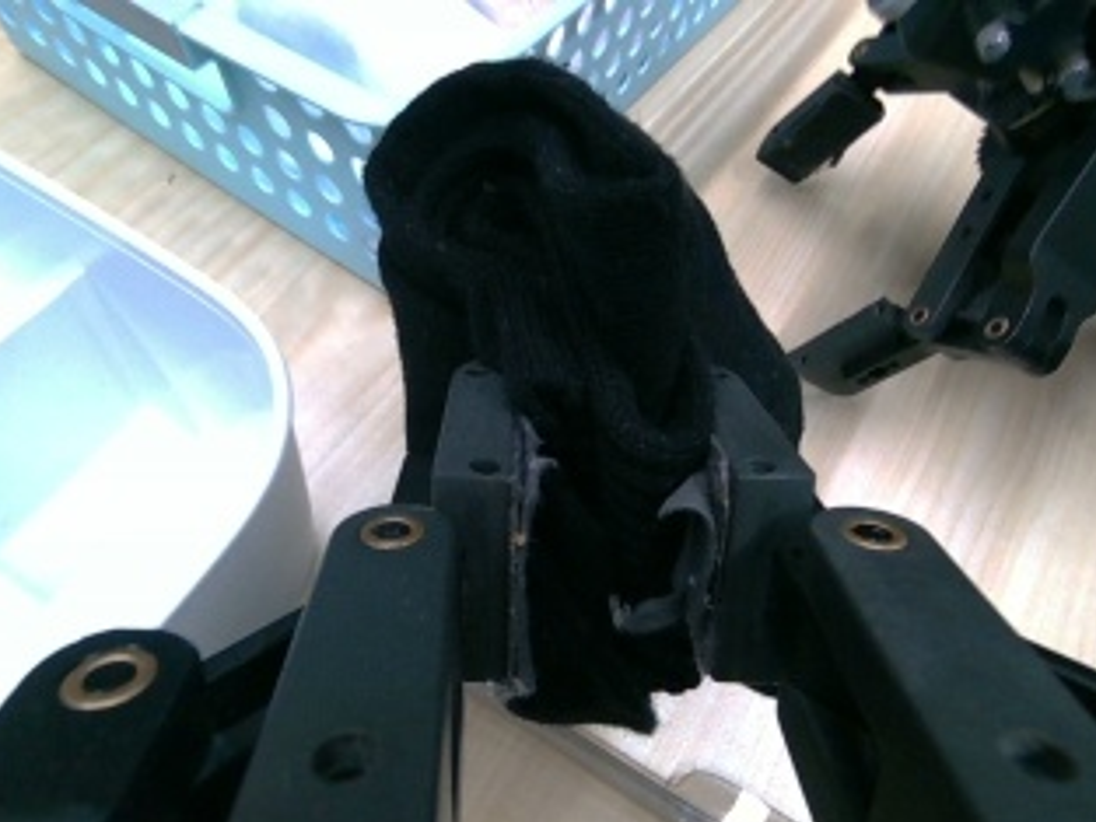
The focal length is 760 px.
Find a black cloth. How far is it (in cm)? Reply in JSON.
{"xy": [558, 274], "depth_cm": 9.1}
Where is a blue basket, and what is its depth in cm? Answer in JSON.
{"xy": [253, 113], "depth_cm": 20.9}
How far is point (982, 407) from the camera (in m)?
0.252
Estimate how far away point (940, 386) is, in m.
0.254
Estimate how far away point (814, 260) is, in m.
0.277
